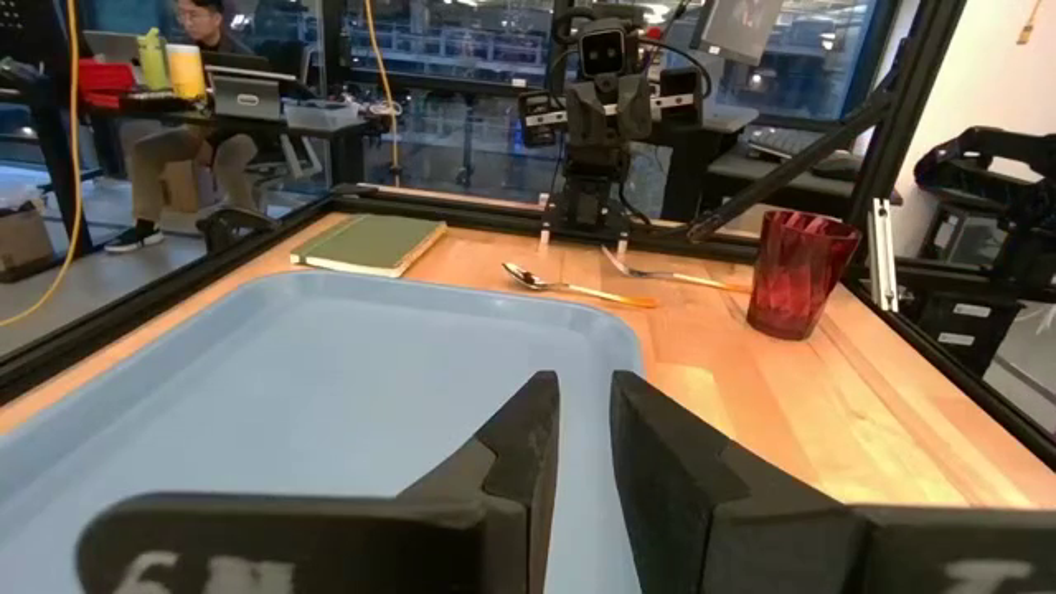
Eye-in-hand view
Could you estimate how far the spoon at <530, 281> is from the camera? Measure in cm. 59 cm, roughly.
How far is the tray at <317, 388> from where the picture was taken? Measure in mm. Roughly 379 mm from the viewpoint.
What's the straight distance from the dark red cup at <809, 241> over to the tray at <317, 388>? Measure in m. It's about 0.45 m.
